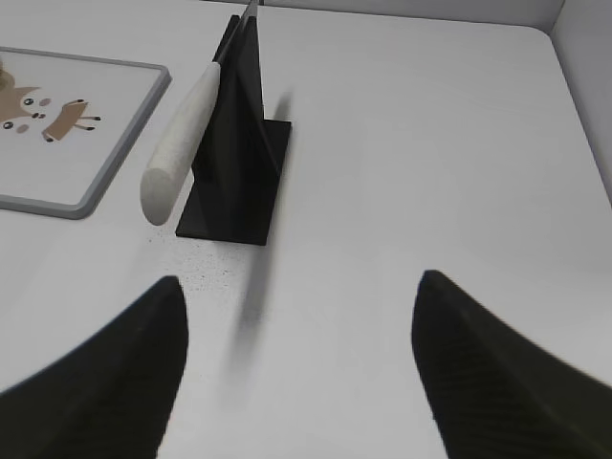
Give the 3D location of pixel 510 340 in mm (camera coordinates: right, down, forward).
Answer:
(36, 23, 84)

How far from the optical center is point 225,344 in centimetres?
34.1

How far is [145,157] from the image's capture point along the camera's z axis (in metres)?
0.460

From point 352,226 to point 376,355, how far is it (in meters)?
0.116

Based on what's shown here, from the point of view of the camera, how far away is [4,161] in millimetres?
447

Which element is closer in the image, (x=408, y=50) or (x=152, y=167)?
(x=152, y=167)

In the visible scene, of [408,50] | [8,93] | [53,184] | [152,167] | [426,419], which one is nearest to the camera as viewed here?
[152,167]

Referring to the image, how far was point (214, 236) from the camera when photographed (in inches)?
15.57

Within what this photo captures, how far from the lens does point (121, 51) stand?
22.46 inches

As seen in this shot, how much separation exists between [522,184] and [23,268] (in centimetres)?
44.1

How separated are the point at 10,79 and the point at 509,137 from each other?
543 mm

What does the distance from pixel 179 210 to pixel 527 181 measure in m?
0.325

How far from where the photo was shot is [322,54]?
57.3 cm

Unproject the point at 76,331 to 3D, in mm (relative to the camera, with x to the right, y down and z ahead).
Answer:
(-170, 87, 346)

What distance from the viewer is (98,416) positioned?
0.072 metres

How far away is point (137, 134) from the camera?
480 mm

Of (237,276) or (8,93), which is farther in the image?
(8,93)

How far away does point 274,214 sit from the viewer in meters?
0.417

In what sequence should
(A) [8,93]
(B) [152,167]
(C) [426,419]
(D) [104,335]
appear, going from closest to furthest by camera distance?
(D) [104,335] < (B) [152,167] < (C) [426,419] < (A) [8,93]

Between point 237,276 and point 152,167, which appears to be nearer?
point 152,167

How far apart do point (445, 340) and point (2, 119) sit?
0.528 m

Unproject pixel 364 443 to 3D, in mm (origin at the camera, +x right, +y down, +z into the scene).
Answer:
(36, 148, 302)

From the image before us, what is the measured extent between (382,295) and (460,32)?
406 mm
